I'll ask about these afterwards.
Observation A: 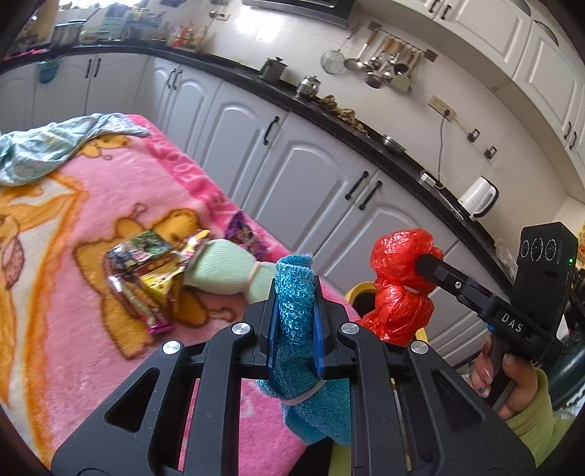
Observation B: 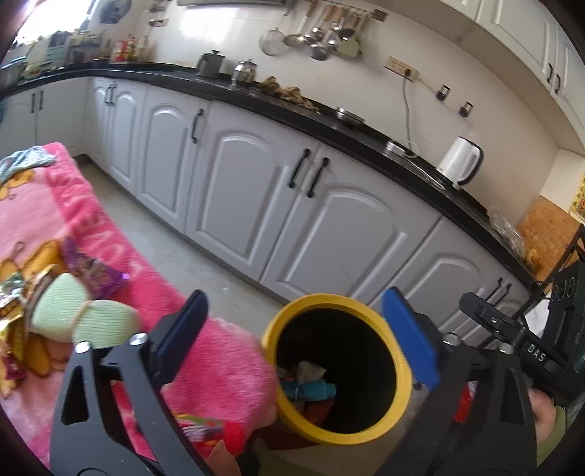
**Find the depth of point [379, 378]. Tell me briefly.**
Around 348 millimetres.

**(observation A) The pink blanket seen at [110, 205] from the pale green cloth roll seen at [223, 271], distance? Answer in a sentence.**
I'd say 212 millimetres.

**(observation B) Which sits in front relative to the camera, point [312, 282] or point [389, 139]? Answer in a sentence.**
Point [312, 282] sits closer.

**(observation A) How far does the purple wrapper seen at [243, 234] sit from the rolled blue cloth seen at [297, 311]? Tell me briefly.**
approx 230 millimetres

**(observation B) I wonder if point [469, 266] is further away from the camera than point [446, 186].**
No

